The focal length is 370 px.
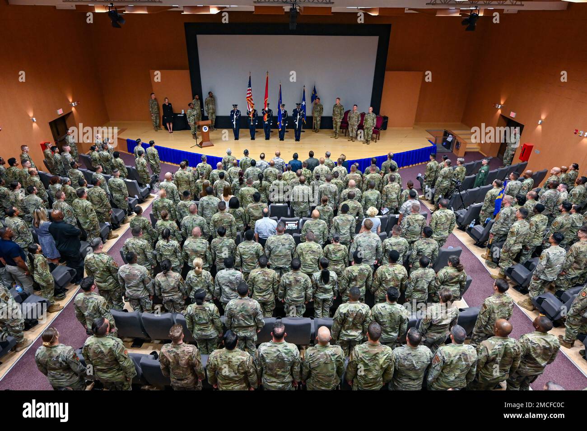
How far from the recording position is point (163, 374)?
167 inches

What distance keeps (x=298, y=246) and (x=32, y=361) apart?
430cm

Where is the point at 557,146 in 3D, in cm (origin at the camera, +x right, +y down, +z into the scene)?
(787, -206, 1095)

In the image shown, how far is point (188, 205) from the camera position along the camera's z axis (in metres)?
7.40

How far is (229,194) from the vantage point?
7.51 m

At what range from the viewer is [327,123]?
1551 cm

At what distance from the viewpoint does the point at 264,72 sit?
14.7 m

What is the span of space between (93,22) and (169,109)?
14.7 feet

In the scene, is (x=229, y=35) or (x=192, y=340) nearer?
(x=192, y=340)

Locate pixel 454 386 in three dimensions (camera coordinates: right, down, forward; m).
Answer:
(1.78, 1.90, 4.07)

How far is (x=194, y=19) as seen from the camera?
14328mm

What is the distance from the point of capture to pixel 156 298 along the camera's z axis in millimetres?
6508

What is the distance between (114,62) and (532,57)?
1559cm

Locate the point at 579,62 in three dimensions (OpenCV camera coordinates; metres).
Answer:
(7.95, -4.25, 10.21)

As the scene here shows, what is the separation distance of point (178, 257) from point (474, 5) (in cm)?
949

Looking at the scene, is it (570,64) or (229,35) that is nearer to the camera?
(570,64)

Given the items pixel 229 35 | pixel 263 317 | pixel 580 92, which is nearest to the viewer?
pixel 263 317

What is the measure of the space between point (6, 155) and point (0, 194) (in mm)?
3098

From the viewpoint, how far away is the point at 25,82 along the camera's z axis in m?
11.3

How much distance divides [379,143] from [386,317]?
10283mm

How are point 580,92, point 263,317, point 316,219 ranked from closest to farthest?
point 263,317 < point 316,219 < point 580,92

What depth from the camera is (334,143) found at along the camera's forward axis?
13945 mm

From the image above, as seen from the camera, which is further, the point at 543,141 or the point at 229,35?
the point at 229,35
